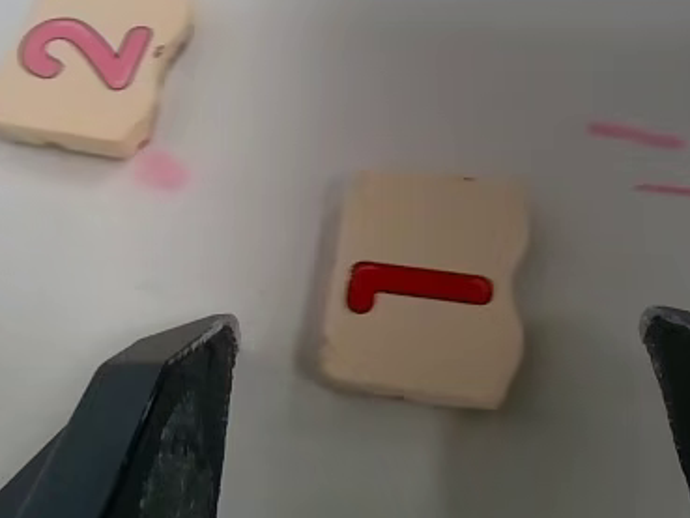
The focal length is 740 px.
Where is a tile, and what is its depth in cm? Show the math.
Position in the image: (419, 290)
Edges: (329, 279), (513, 296)
Span in pixels = sqrt((513 - 329)**2 + (296 - 279)**2) = 185 px
Physical span ~ 2.7 cm
Distance = focal length * physical span / span in pixels = 740 * 2.7 / 185 = 10.8 cm
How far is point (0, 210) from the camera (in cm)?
11.5
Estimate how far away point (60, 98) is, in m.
0.121
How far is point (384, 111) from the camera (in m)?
0.127
